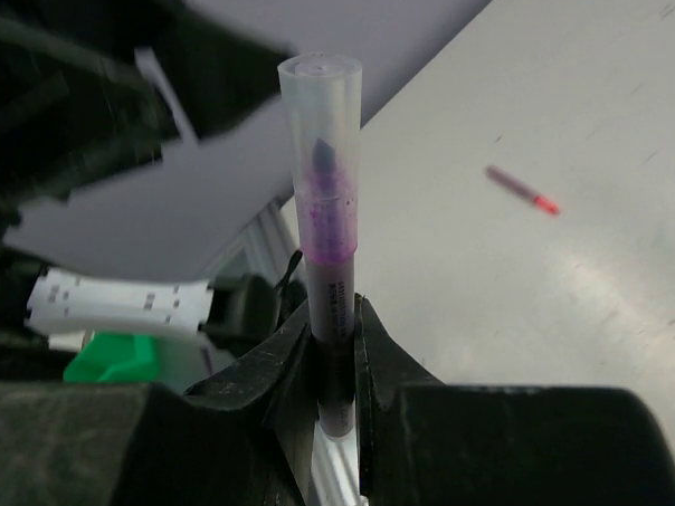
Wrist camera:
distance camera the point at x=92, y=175 The point at x=92, y=175 sits about 6.3 inches away.
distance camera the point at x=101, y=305 The point at x=101, y=305 sits about 18.1 inches away.
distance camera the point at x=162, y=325 The point at x=162, y=325 sits about 18.4 inches away.
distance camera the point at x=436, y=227 The point at x=436, y=227 sits about 21.0 inches away.
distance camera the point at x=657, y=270 The point at x=657, y=270 sits about 14.2 inches away.
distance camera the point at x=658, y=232 The point at x=658, y=232 sits about 14.7 inches away.
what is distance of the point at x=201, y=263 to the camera The depth is 31.9 inches.
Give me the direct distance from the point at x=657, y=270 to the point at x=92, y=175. Best guess: 16.4 inches.
